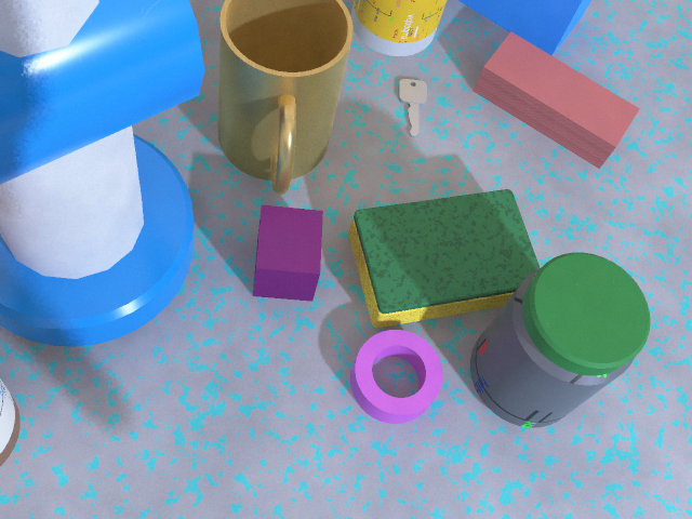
What depth does the camera see the block at (288, 253) at? Report lengths in mm.

494 millimeters

Which would the camera see as farther away: the spot at (687, 181) or the spot at (327, 13)?

the spot at (687, 181)

What's the depth of the mug at (281, 93) in this frame? Report lengths in mm.

478 millimeters

